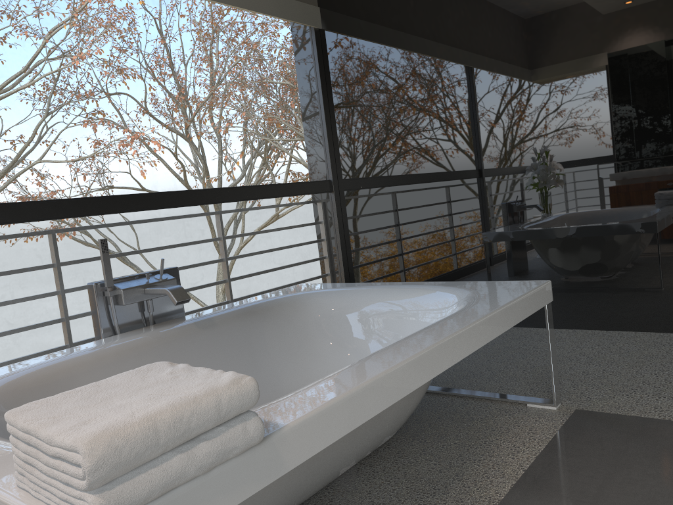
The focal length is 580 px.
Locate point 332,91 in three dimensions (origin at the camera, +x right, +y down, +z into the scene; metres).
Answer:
(-0.03, -1.14, 4.28)

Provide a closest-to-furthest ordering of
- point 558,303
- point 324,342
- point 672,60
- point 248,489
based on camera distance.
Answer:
1. point 248,489
2. point 324,342
3. point 672,60
4. point 558,303

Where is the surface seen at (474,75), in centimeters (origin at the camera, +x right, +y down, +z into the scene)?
(85, -105, 360)

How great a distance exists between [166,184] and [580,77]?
3.16 m

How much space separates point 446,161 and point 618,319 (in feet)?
4.58

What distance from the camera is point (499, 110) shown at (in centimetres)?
353

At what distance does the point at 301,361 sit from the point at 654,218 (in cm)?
203

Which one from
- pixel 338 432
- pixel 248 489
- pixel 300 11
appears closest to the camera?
pixel 248 489

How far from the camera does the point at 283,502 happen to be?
5.05 feet

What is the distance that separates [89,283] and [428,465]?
144cm

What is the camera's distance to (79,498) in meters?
0.81

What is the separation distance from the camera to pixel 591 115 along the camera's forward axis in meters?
3.23

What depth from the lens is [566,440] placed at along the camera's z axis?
2.01 metres

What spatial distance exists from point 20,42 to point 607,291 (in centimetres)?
427

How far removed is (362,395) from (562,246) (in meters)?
2.50

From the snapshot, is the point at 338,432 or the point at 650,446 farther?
the point at 650,446

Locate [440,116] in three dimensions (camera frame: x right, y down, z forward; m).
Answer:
(0.68, -0.84, 3.78)

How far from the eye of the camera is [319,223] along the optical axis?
27.2 feet

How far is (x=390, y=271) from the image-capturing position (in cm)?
418

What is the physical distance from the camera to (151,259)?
4.49 m

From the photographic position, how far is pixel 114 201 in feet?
9.63

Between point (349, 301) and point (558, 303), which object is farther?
point (558, 303)

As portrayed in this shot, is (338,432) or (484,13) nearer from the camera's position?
(338,432)
